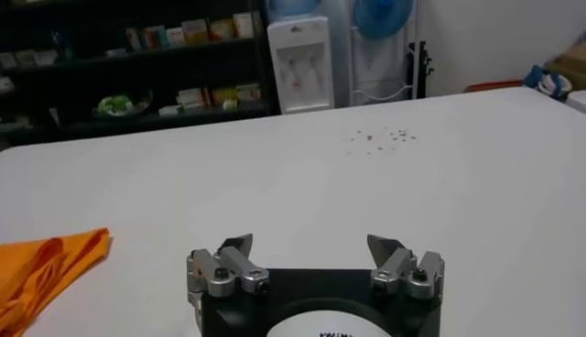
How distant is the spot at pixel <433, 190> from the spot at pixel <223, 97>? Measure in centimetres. About 172.4 centimetres
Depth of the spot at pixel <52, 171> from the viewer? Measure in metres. About 0.584 metres
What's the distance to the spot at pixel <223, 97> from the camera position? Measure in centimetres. About 190.0 centimetres
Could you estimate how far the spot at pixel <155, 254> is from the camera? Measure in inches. About 13.6 inches
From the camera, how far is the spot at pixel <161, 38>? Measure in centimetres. About 177.8 centimetres
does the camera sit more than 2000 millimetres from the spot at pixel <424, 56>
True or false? False
